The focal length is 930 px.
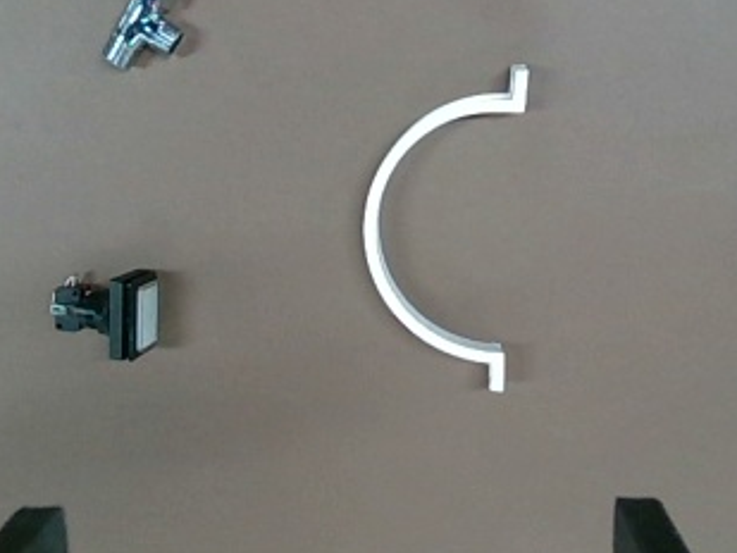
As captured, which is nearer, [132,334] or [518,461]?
[132,334]

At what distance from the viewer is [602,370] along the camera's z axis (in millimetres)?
587

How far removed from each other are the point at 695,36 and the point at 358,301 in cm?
26.2

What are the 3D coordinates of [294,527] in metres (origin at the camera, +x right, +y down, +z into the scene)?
(-0.047, 0.161, 0.623)

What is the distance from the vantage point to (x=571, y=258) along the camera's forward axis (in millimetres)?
572

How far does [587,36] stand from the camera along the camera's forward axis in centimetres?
54.1

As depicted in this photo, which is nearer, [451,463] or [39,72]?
[39,72]

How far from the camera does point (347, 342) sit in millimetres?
593

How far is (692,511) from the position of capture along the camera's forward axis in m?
0.605

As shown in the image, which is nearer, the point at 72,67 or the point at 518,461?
the point at 72,67

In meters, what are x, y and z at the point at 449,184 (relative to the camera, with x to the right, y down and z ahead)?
(0.050, -0.057, 0.566)

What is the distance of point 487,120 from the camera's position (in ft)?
1.824

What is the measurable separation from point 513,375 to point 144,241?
247 mm

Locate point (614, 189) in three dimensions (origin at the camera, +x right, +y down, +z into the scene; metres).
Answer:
(0.151, -0.054, 0.561)

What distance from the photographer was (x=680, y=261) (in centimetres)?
56.8

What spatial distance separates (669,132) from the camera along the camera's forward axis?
21.69 inches

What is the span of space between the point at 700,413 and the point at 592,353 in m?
0.079

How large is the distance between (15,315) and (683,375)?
1.394ft

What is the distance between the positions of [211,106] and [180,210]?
0.069m

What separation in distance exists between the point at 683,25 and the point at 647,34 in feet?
0.073

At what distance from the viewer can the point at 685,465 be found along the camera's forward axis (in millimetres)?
598
